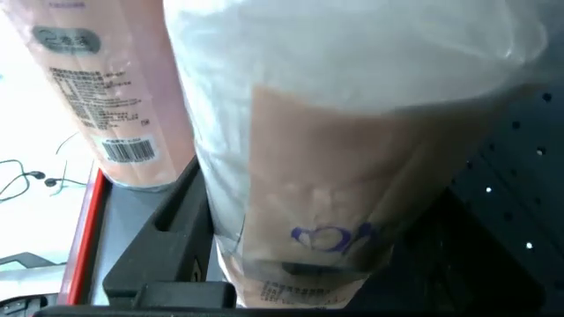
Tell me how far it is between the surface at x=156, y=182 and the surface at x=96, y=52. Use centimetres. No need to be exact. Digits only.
11

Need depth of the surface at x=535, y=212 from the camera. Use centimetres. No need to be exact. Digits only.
18

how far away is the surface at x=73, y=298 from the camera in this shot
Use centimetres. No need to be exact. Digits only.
17

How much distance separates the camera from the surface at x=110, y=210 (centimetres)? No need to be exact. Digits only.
21

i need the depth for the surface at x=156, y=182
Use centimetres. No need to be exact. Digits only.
22

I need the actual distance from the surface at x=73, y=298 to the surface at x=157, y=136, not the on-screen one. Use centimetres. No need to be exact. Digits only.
11

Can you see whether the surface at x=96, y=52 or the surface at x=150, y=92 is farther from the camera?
surface at x=150, y=92

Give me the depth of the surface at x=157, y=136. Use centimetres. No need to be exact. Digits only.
18

